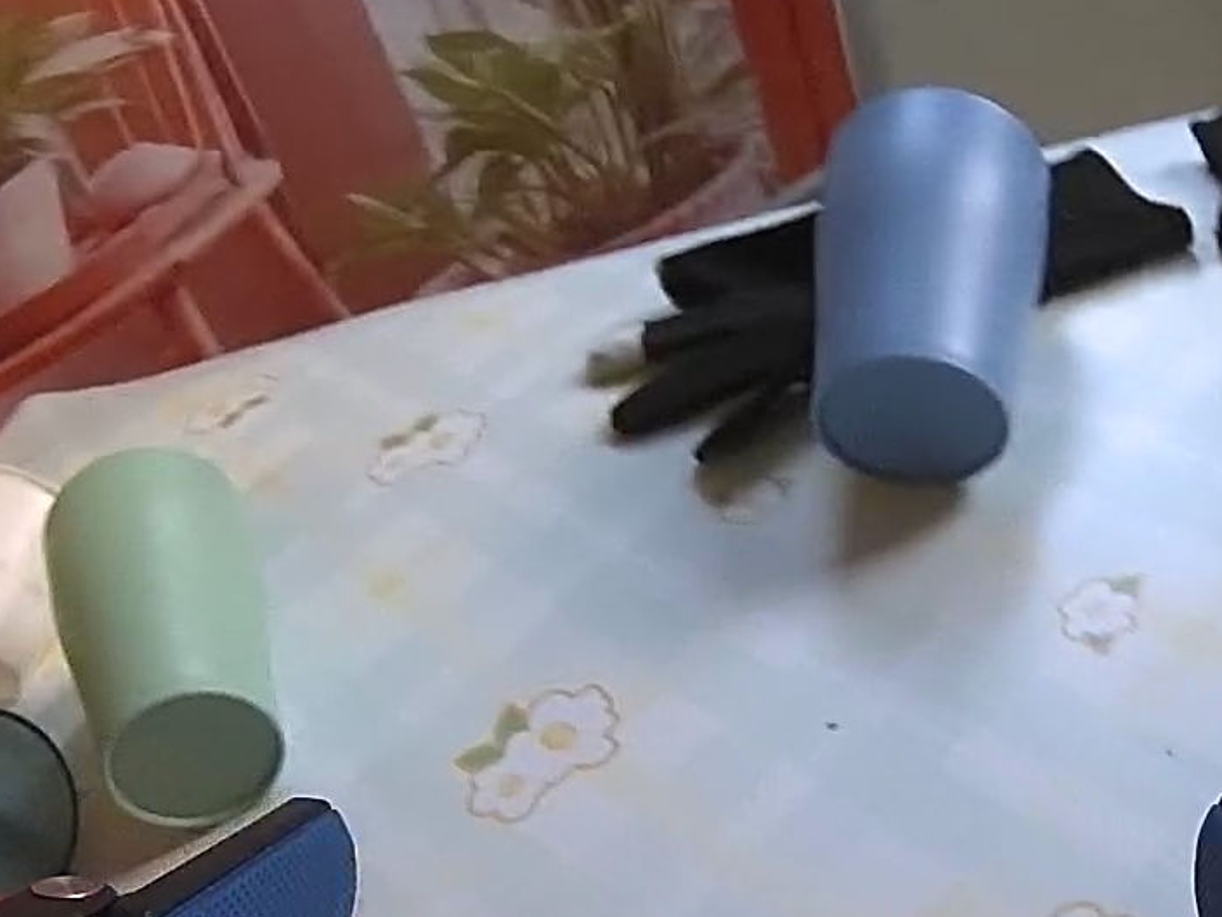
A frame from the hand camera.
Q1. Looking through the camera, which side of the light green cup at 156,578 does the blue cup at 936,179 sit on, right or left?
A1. right

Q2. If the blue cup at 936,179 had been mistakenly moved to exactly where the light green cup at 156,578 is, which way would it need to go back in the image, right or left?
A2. right

